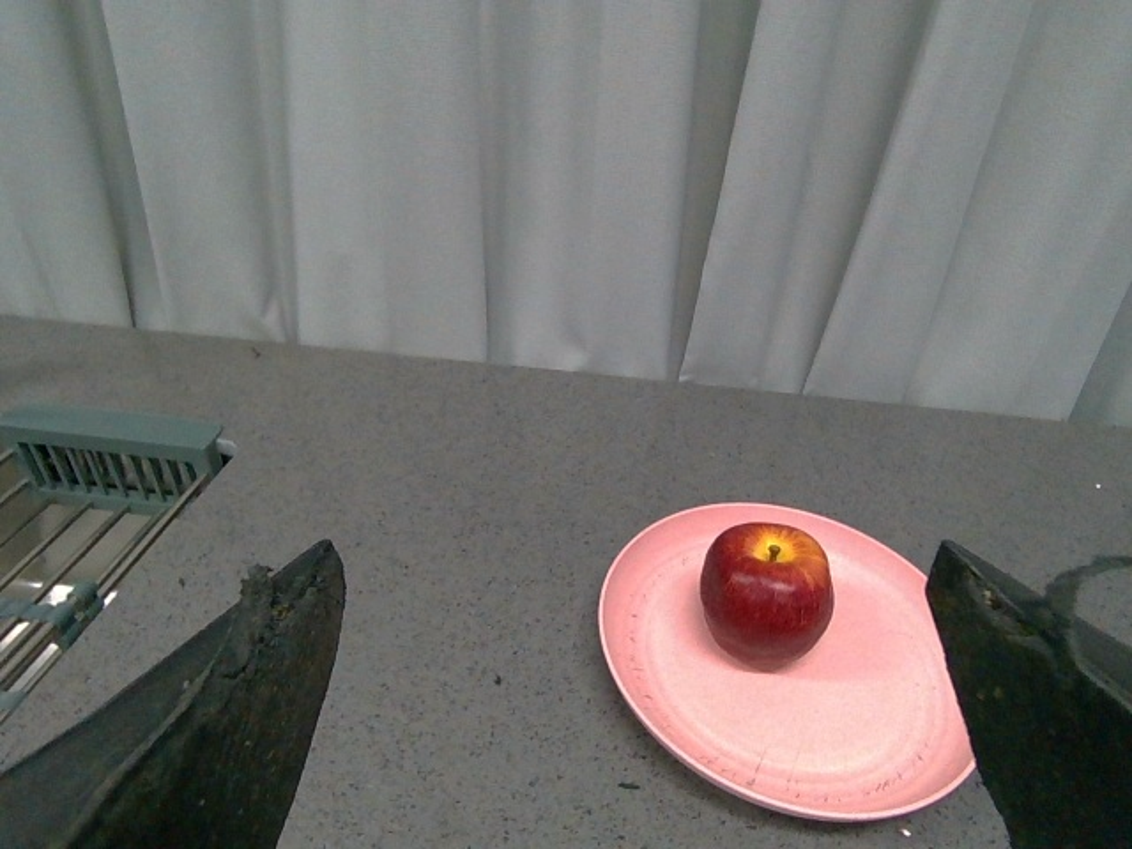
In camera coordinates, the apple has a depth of 39.0 cm.
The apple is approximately 7.4 cm in width.
